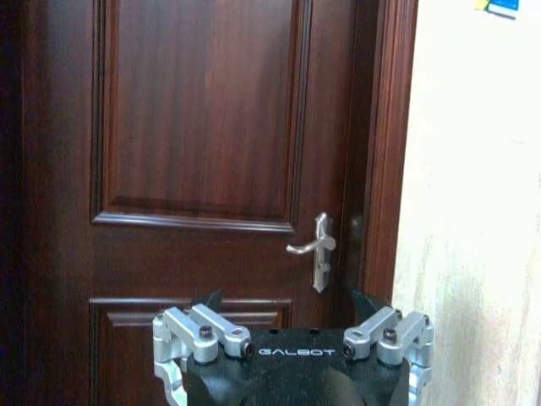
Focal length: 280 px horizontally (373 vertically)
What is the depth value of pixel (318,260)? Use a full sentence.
Seen from the camera, pixel (318,260) lies at a depth of 71.2 cm.
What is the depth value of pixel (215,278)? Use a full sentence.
Seen from the camera, pixel (215,278) lies at a depth of 67.8 cm.
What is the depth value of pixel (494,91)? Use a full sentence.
Seen from the camera, pixel (494,91) lies at a depth of 68.7 cm.
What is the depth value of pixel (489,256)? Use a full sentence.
Seen from the camera, pixel (489,256) lies at a depth of 71.3 cm.
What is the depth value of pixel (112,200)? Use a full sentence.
Seen from the camera, pixel (112,200) lies at a depth of 62.3 cm.
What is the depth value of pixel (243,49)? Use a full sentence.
Seen from the camera, pixel (243,49) lies at a depth of 66.2 cm.
